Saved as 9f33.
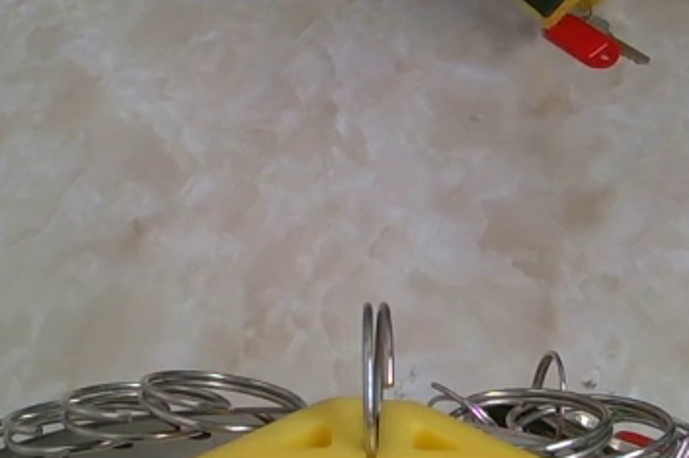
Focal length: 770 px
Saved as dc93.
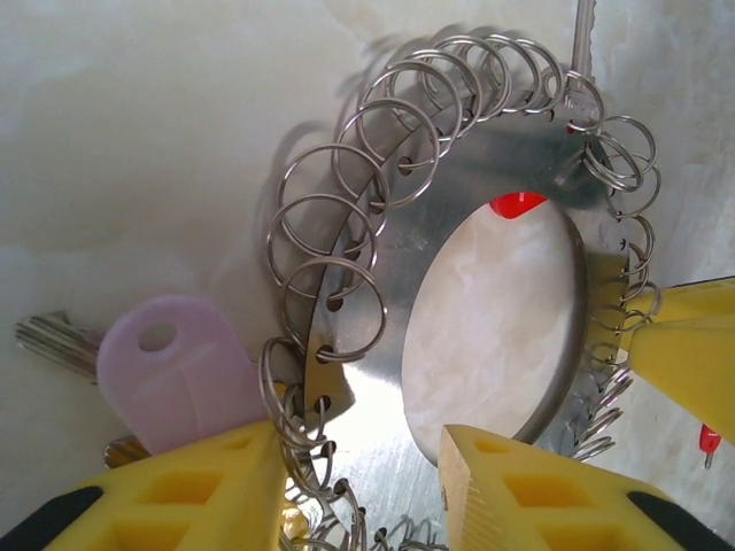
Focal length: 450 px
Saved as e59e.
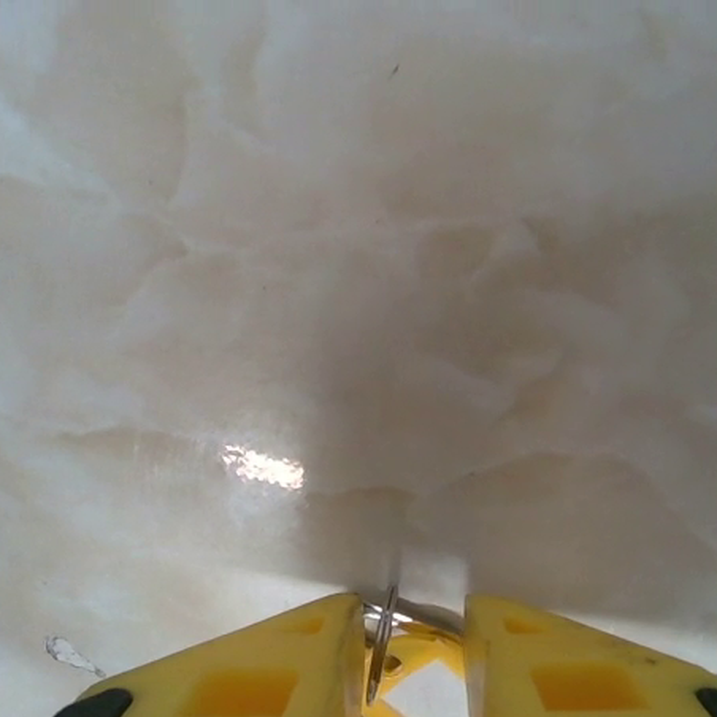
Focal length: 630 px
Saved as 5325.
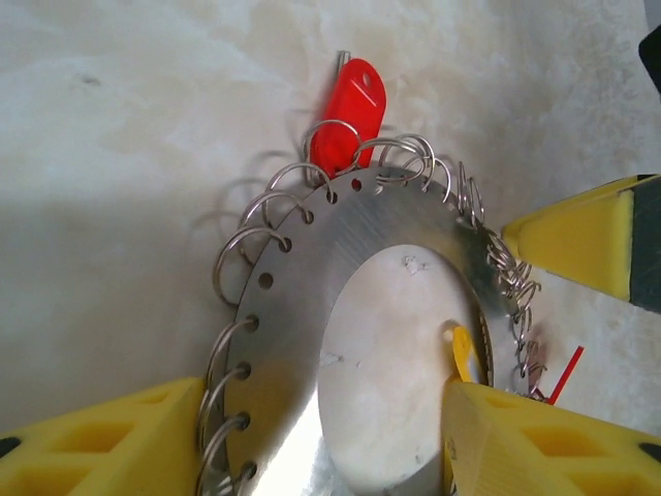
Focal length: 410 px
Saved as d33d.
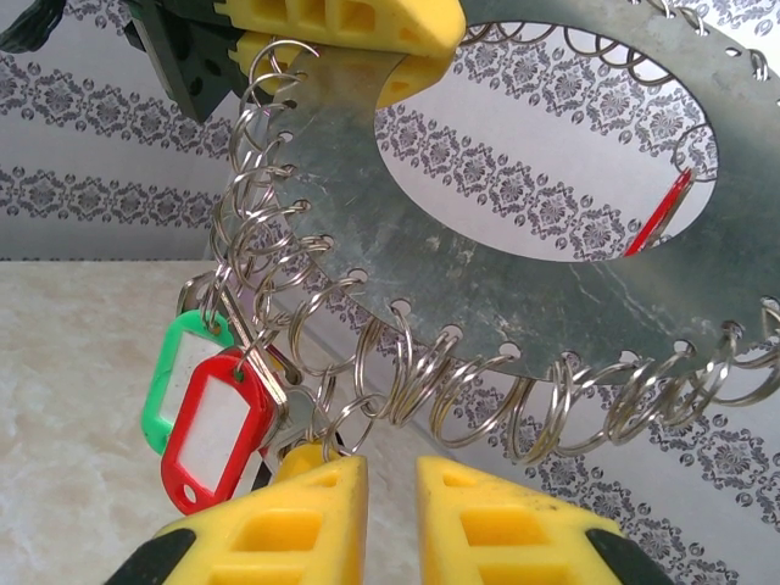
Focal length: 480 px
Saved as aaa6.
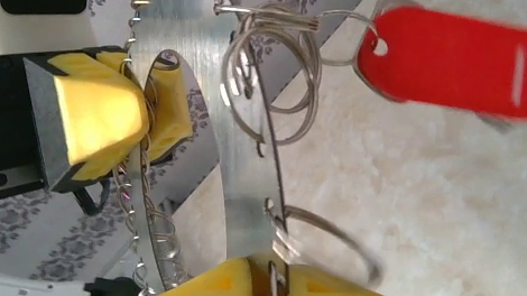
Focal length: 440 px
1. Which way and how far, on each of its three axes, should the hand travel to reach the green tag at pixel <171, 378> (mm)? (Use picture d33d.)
Left: 57 millimetres; up: 0 millimetres; forward: 33 millimetres.
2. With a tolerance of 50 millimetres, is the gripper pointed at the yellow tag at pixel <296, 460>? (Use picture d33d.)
Yes.
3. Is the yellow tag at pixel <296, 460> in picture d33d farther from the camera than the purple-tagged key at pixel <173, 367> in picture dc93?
Yes.
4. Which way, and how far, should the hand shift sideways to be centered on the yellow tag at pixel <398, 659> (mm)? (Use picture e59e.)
Left: 3 millimetres.
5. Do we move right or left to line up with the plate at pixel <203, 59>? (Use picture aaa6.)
Left.
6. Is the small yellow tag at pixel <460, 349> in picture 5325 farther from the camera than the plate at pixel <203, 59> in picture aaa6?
Yes.
